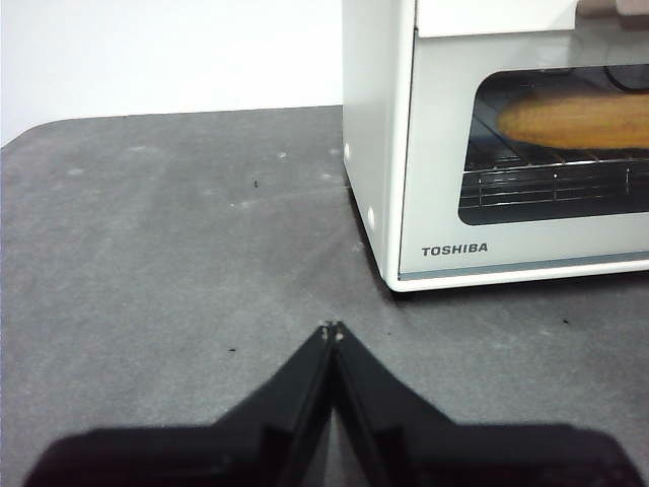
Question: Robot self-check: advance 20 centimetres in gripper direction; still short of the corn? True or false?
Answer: false

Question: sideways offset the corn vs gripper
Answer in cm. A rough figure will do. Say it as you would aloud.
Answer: right fourteen centimetres

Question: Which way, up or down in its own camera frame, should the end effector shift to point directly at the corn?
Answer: up

